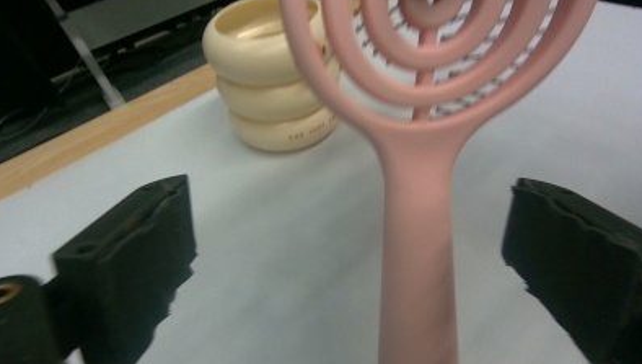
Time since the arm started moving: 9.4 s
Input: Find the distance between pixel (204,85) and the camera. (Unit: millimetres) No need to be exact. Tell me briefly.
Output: It's about 423 millimetres away.
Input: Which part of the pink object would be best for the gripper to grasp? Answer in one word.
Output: Handle
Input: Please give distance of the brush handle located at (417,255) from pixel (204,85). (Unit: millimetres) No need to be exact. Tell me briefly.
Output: My estimate is 384 millimetres.
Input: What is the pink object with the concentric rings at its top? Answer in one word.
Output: Hairbrush
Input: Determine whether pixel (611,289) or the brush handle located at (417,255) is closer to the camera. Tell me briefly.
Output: Looks like pixel (611,289).
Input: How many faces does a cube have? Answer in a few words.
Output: Six faces
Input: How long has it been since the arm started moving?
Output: 9.4 seconds
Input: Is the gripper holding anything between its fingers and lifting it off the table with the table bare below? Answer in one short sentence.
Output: No, the table is not bare.
